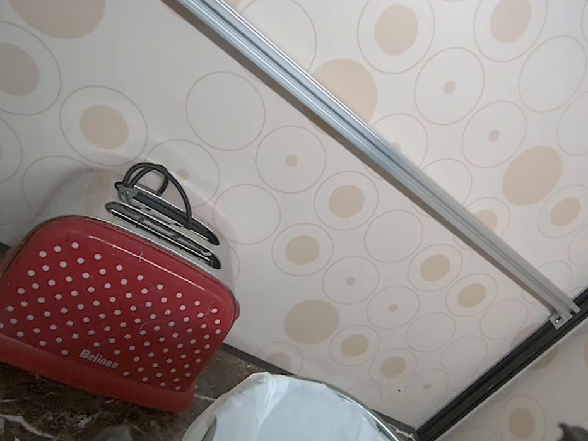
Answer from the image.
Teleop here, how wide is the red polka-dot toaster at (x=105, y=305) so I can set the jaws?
0.243 metres

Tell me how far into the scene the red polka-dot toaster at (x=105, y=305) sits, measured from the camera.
0.475 metres

